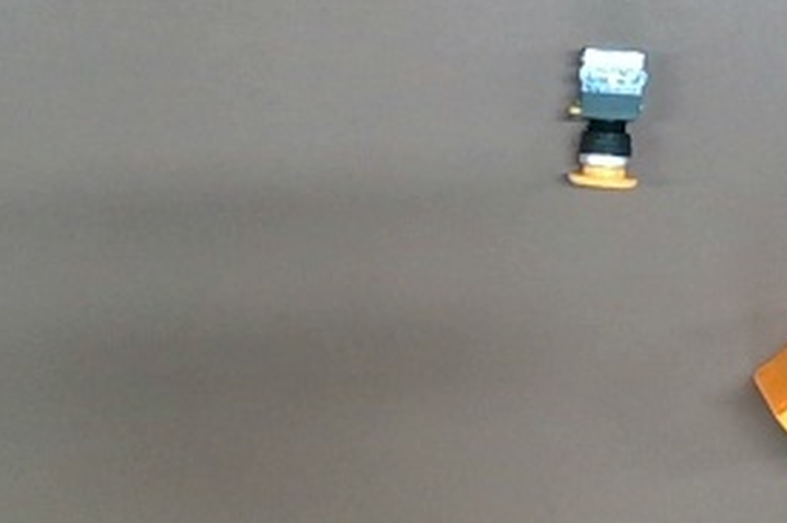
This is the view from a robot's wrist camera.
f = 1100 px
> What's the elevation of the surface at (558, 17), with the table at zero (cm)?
0.0
